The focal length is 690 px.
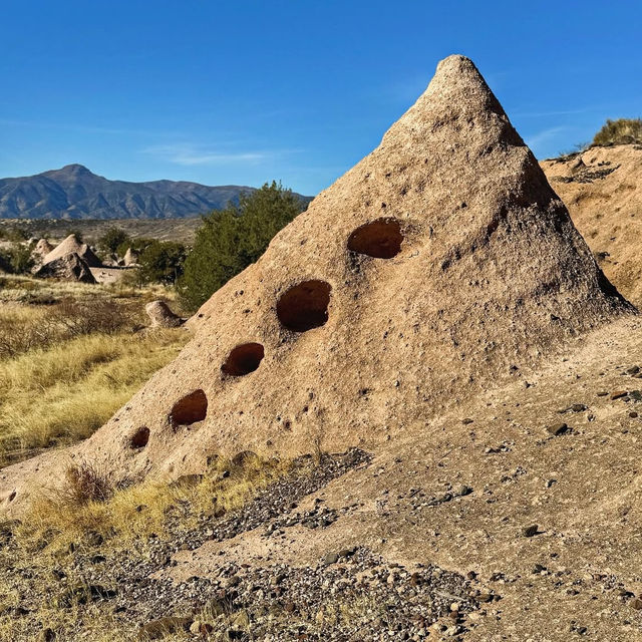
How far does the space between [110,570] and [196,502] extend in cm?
78

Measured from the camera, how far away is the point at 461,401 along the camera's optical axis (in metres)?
5.26

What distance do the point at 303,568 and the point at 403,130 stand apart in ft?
14.3

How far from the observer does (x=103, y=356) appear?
41.8ft

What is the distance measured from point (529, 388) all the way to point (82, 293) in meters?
23.2

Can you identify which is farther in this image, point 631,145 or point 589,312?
point 631,145

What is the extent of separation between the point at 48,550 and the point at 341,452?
2.35 m

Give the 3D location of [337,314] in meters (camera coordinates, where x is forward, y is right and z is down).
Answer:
(6.00, 0.14, -0.06)

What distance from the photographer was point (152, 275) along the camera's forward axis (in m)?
30.6

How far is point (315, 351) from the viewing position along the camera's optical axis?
19.3ft

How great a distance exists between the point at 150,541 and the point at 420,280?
2.97 metres

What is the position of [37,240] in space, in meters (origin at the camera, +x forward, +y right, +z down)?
(47.66, -19.61, -5.59)

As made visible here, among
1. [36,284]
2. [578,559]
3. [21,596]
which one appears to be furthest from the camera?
[36,284]

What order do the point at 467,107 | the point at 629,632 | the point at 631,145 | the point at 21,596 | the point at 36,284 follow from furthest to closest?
the point at 36,284 → the point at 631,145 → the point at 467,107 → the point at 21,596 → the point at 629,632

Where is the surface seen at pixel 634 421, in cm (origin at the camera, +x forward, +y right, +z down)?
(427, 194, 63)

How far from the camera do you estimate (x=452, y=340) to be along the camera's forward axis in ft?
18.1

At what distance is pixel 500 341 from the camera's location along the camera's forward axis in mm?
5484

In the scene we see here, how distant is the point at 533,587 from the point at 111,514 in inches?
142

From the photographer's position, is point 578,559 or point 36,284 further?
point 36,284

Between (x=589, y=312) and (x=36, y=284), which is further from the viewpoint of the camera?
(x=36, y=284)

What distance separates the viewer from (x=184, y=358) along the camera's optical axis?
665 centimetres

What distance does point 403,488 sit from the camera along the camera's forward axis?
175 inches

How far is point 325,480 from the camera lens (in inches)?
194
